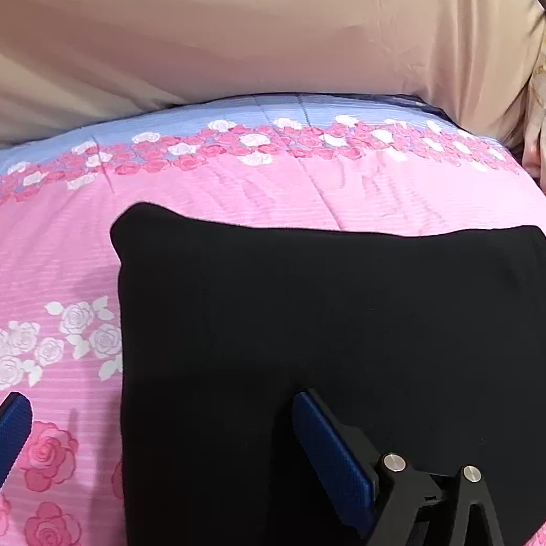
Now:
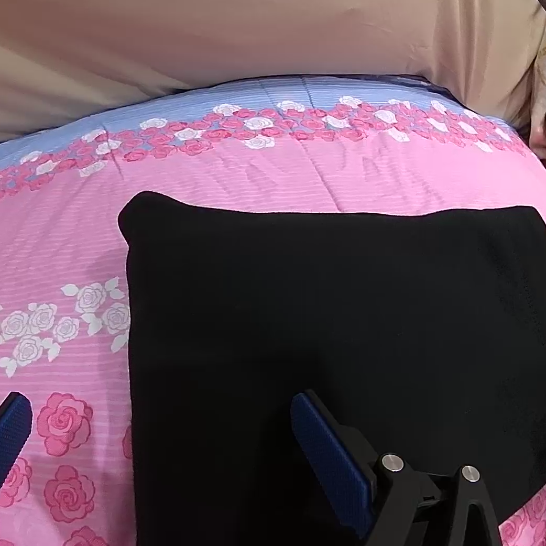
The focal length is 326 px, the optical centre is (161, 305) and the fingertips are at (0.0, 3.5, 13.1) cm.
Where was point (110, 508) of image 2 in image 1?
out of view
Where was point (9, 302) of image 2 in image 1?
out of view
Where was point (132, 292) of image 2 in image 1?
[124, 310]
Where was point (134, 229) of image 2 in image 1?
[127, 242]
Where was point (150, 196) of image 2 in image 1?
[145, 207]
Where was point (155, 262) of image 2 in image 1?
[150, 274]
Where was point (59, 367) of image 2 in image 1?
[41, 392]
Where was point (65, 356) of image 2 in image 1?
[47, 381]
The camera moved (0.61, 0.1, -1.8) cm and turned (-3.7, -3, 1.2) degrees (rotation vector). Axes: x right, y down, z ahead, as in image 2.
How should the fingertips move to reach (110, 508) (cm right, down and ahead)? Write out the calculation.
Match in image 1: out of view, so can't triangulate
Estimated depth ~ 13.9 cm
Right of the camera ~ -2.5 cm
Down from the camera ~ 10.2 cm
From the fingertips = (right, down, depth) - fingertips = (-2.5, 10.2, 13.9) - (0.0, 3.5, 13.1) = (-2.5, 6.7, 0.8) cm
Would the fingertips close on that exact spot? no
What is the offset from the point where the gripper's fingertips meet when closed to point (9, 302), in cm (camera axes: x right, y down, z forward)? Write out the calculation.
Match in image 1: out of view, so can't triangulate
Estimated depth ~ 24.7 cm
Right of the camera ~ -12.4 cm
Down from the camera ~ -0.2 cm
From the fingertips = (right, down, depth) - fingertips = (-12.4, -0.2, 24.7) - (0.0, 3.5, 13.1) = (-12.4, -3.7, 11.6) cm
Would the fingertips close on that exact spot? no
